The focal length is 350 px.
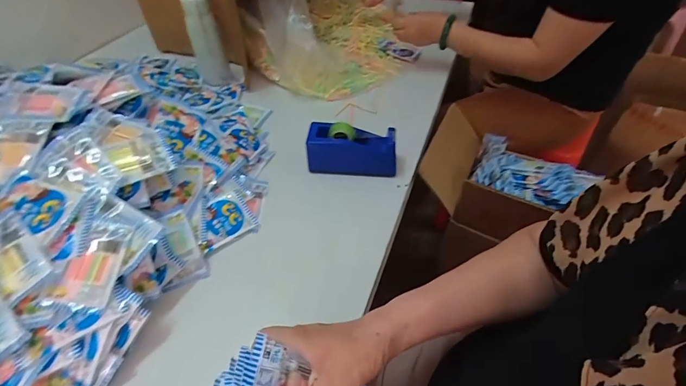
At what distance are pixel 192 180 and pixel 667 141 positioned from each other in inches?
54.58

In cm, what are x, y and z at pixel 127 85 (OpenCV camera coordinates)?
(-31.4, -15.7, 51.4)

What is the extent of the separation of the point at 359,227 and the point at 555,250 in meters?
0.27

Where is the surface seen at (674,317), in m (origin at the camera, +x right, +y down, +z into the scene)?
(0.195, 0.074, 0.208)

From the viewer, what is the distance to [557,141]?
855 millimetres

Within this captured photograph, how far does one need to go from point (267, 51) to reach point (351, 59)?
0.19m

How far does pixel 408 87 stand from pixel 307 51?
260mm

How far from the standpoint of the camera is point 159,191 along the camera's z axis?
48.2 centimetres

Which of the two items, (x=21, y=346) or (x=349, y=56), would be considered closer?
(x=21, y=346)

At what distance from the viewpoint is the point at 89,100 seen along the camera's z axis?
19.45 inches

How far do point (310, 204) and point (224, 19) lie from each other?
491 mm

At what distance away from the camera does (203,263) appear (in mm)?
477

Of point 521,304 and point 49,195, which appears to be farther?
point 49,195

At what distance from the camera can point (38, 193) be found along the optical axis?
40.4cm

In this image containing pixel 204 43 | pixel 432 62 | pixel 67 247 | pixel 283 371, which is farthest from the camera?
pixel 432 62

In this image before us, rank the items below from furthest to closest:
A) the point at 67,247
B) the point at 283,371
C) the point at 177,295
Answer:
the point at 177,295 → the point at 67,247 → the point at 283,371

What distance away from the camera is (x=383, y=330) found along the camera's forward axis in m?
0.32

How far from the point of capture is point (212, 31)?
73.4cm

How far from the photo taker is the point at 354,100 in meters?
0.76

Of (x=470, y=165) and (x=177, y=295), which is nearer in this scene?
(x=177, y=295)

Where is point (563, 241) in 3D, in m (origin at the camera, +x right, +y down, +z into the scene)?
(0.219, 0.048, 0.351)

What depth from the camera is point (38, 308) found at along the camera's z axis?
14.21 inches

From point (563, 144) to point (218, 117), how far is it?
0.80 meters
